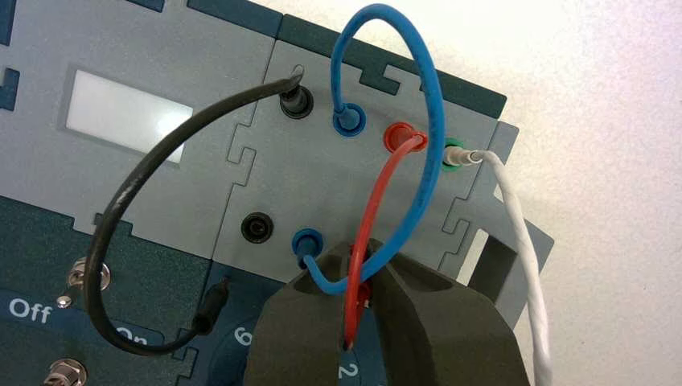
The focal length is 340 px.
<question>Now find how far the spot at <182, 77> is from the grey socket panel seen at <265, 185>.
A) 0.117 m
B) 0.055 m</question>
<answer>B</answer>
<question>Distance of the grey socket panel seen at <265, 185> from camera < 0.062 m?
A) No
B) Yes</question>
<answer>A</answer>
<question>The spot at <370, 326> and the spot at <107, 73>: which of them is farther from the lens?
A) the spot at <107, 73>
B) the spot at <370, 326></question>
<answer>B</answer>
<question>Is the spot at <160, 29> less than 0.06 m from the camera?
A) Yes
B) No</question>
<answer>B</answer>
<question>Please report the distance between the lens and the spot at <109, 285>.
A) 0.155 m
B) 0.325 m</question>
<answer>A</answer>
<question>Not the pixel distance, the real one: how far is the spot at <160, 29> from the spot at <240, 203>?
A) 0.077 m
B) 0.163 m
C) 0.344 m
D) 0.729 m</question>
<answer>A</answer>
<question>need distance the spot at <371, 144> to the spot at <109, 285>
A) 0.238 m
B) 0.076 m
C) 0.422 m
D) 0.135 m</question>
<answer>D</answer>
